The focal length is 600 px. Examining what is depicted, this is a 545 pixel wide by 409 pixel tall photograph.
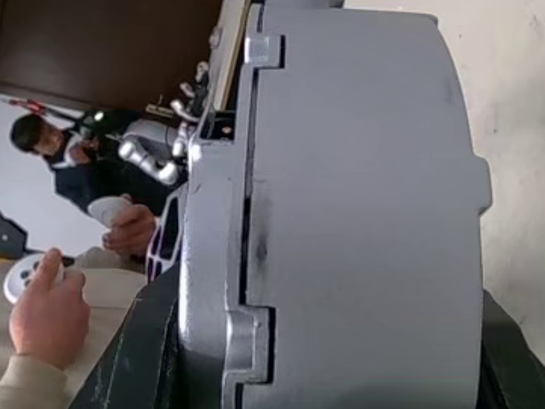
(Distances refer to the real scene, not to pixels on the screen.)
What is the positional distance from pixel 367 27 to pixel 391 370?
0.046 metres

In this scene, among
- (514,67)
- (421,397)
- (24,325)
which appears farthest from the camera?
(24,325)

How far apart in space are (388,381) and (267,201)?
0.076 ft

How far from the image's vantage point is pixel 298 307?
0.213 ft

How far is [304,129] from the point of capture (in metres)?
0.073

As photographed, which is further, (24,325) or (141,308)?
(24,325)

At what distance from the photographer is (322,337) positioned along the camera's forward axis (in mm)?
65

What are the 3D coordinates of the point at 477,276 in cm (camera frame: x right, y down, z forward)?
(2.3, 0.8, 6.7)

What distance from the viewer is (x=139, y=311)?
0.079 meters

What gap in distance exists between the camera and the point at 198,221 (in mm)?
72

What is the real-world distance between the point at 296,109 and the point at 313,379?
0.032m

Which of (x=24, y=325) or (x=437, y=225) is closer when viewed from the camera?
(x=437, y=225)

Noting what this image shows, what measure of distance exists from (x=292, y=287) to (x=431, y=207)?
0.018m

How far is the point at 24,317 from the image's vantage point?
56.4cm

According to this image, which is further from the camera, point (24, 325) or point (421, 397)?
point (24, 325)

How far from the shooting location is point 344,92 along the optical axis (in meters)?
0.077

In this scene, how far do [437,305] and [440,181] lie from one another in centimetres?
1.4

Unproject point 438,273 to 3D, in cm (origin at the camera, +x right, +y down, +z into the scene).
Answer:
(1.8, 0.8, 6.7)

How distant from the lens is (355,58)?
0.263 feet

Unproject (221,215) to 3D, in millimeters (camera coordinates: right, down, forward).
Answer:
(-6, 1, 71)

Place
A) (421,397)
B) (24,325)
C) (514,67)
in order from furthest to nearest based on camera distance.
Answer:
(24,325) > (514,67) > (421,397)

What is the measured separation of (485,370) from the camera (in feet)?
0.242

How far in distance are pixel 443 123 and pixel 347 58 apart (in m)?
0.016
